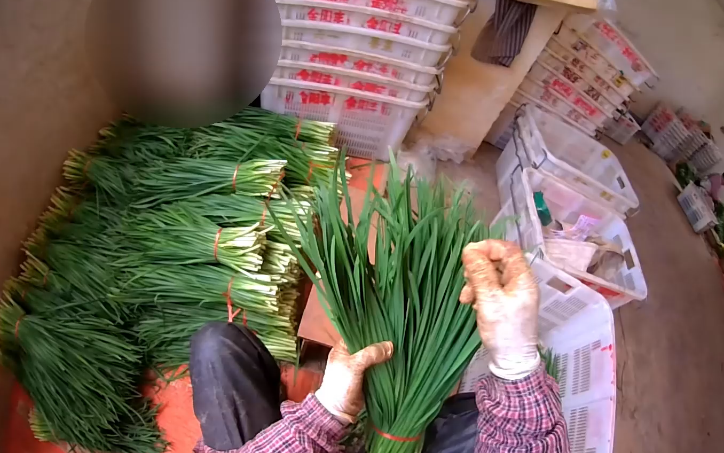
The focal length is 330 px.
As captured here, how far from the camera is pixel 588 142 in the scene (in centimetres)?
150.0

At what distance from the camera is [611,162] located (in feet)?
4.86

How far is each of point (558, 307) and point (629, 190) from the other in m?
0.91

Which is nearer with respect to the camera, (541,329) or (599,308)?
(599,308)

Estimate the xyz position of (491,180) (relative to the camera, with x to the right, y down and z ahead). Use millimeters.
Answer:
(701, -265, 1684)

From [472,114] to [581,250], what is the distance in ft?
2.63

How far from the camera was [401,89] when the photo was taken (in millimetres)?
1121

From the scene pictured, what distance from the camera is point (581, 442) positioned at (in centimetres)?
67.6

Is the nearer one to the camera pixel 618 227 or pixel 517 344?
pixel 517 344

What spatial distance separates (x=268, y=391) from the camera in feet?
1.64

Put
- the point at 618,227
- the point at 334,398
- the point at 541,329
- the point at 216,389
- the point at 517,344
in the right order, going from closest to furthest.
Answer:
the point at 517,344, the point at 334,398, the point at 216,389, the point at 541,329, the point at 618,227

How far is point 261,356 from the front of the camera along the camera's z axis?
0.51m

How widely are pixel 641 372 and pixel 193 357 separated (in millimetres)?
2216

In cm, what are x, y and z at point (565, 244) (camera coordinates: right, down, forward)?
(76.4, 5.2, 106.7)

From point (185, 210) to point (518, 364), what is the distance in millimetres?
870

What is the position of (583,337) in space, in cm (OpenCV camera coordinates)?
(79.5, 38.0, 92.8)

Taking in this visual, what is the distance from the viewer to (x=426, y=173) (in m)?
1.51

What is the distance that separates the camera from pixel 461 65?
123.1 cm

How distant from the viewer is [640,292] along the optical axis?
3.178 feet

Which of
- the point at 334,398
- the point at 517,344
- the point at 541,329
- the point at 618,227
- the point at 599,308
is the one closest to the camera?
the point at 517,344

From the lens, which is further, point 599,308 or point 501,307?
point 599,308

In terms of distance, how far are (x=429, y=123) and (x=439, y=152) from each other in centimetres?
15.7

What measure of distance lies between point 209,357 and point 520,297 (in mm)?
447
